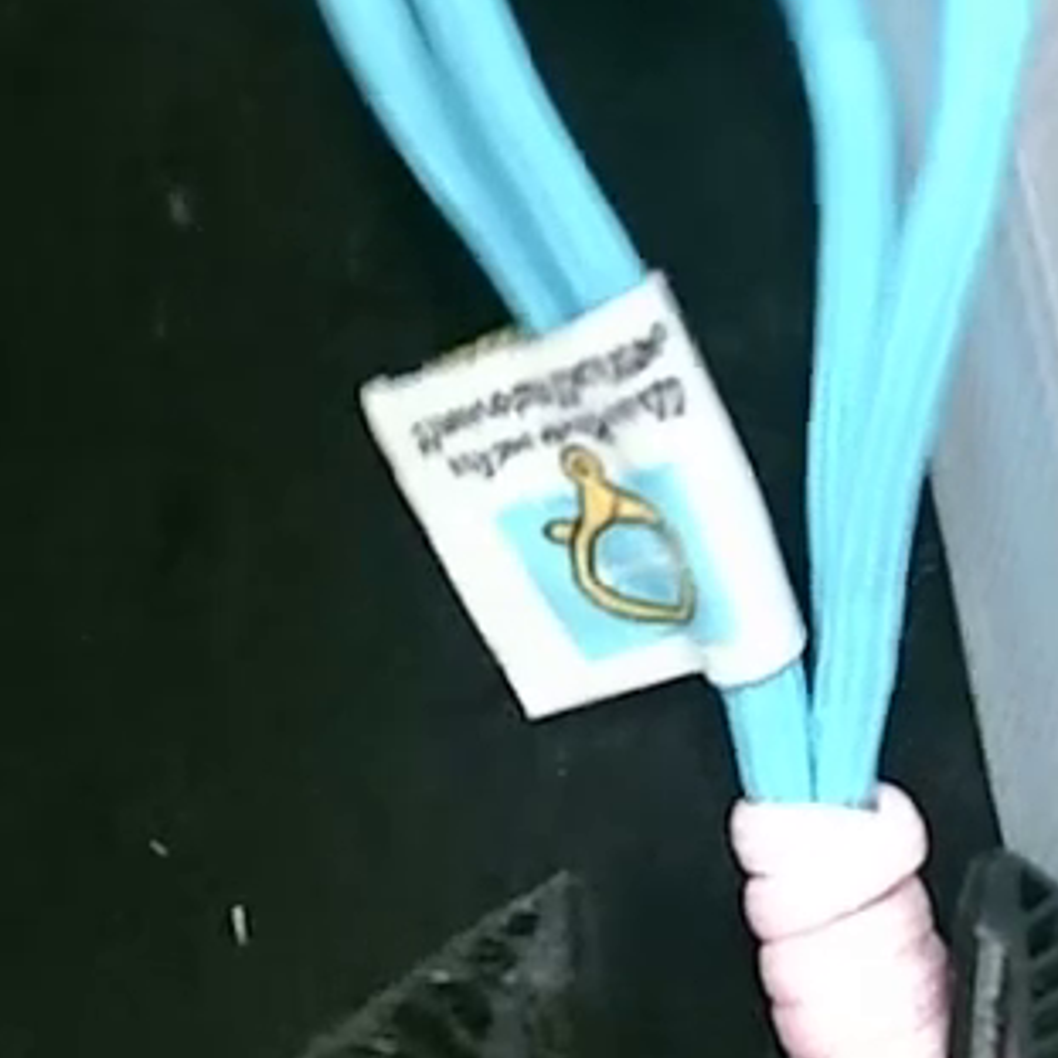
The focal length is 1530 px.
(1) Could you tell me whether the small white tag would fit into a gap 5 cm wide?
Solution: Yep
